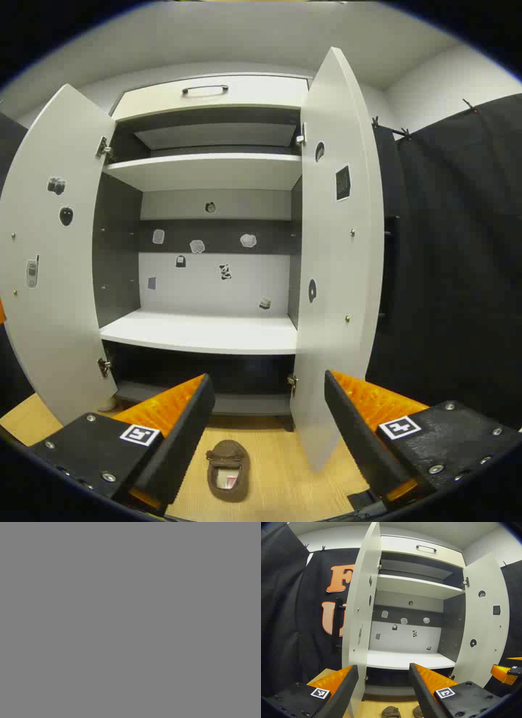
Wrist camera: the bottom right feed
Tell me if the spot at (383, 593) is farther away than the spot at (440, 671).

Yep.

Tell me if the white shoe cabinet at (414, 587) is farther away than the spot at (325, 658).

Nope.

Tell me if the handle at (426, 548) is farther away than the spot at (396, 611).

Nope.

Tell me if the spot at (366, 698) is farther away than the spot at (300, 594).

Nope.

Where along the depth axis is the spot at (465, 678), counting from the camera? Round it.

Roughly 0.39 m.

